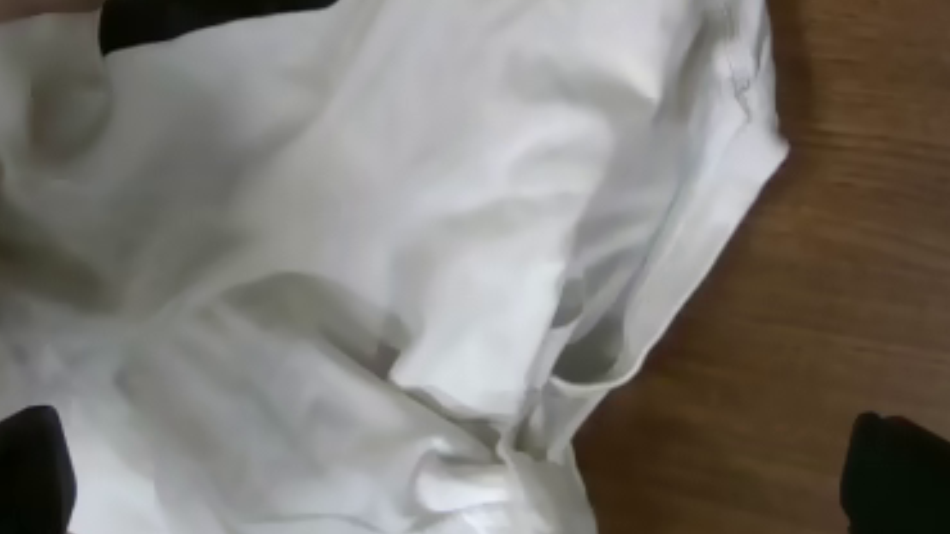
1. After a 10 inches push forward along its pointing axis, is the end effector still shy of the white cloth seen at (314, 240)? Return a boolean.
false
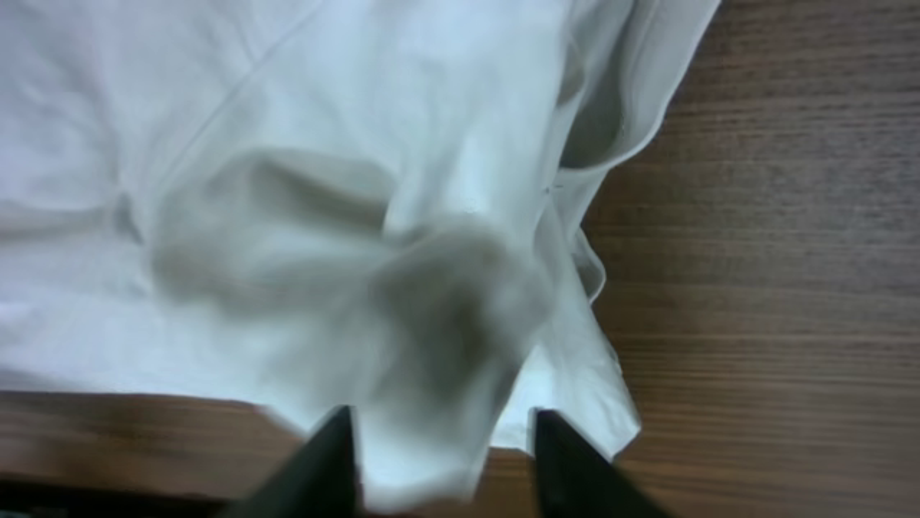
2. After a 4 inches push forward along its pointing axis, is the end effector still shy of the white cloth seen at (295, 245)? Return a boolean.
false
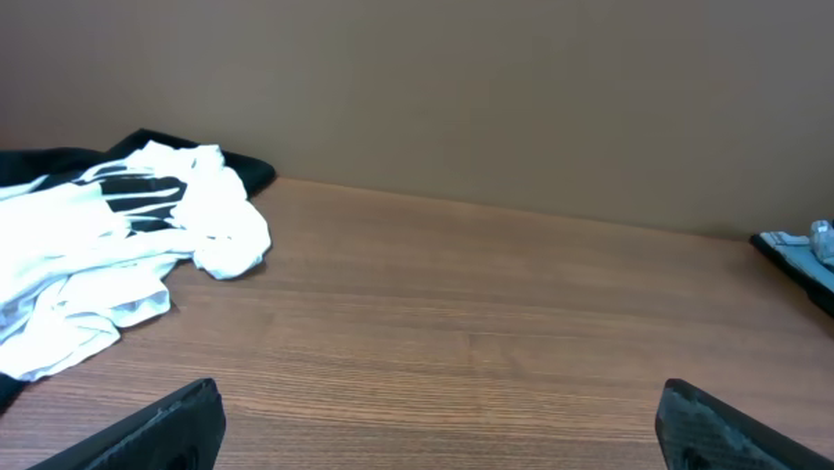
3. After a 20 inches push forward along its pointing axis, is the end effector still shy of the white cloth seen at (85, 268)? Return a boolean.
false
